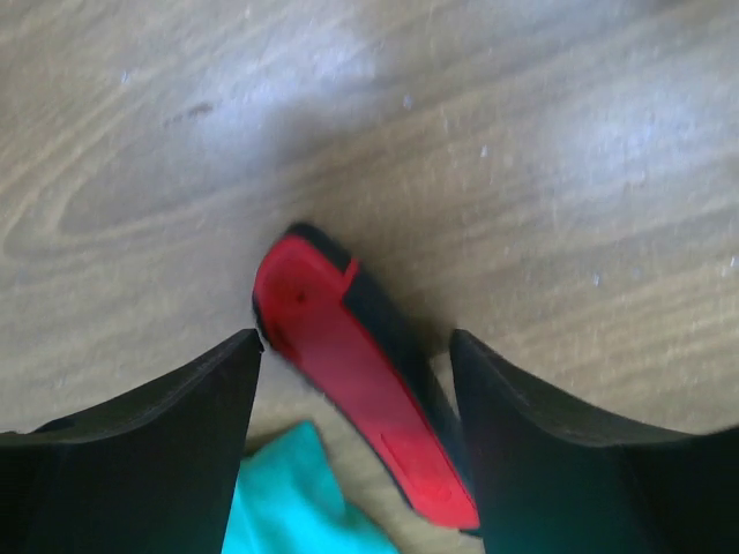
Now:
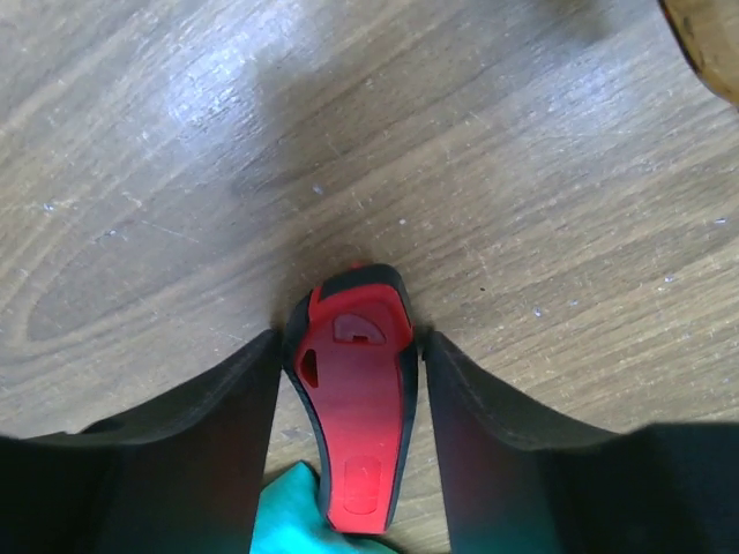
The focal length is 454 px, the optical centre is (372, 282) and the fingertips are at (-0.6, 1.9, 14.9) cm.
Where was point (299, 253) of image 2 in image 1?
[371, 171]
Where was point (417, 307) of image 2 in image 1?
[476, 254]
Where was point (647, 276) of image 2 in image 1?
[714, 254]
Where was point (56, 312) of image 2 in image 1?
[98, 201]
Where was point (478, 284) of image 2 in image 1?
[543, 237]
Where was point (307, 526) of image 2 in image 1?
[311, 495]
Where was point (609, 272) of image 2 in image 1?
[677, 244]
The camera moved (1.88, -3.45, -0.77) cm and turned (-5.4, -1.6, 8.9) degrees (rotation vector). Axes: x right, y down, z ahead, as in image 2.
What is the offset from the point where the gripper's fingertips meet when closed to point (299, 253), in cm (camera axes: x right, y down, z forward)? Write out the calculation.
In image 1: (371, 171)
Lens distortion: small
With the camera's turn undone = (371, 171) rotated by (5.4, 1.6, -8.9) degrees = (363, 125)
Shift in y = 125 - 253 = -128 px
Pixels from centre = 125 - 282 = -157 px
Depth = (focal length · move down - pixels from centre · move ahead) / shift = (454 · (-3.45) - (-157) · (-0.77)) / (-128) = (-1566.3 - 120.89) / (-128) = -1687.19 / (-128) = 13.2 cm
Right of the camera = (x - centre x) · depth / focal length = (299 - 372) · 13.2 / 454 = -2.1 cm
Down from the camera = (y - centre y) · depth / focal length = (253 - 282) · 13.2 / 454 = -0.8 cm
From the fingertips = (right, down, depth) - fingertips = (-2.1, -0.8, 13.2) - (-0.6, 1.9, 14.9) = (-1.5, -2.7, -1.7) cm
Is that point where the fingertips would close? no
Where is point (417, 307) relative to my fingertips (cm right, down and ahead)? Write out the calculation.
In image 1: (476, 254)
Lens distortion: small
With the camera's turn undone = (476, 254) rotated by (5.4, 1.6, -8.9) degrees = (482, 193)
Shift in y = 193 - 307 = -114 px
Pixels from centre = 193 - 282 = -89 px
Depth = (focal length · move down - pixels from centre · move ahead) / shift = (454 · (-3.45) - (-89) · (-0.77)) / (-114) = (-1566.3 - 68.53) / (-114) = -1634.83 / (-114) = 14.3 cm
Right of the camera = (x - centre x) · depth / focal length = (417 - 372) · 14.3 / 454 = 1.4 cm
Down from the camera = (y - centre y) · depth / focal length = (307 - 282) · 14.3 / 454 = 0.8 cm
From the fingertips = (right, down, depth) - fingertips = (1.4, 0.8, 14.3) - (-0.6, 1.9, 14.9) = (2.0, -1.1, -0.6) cm
Is that point where the fingertips would close? maybe
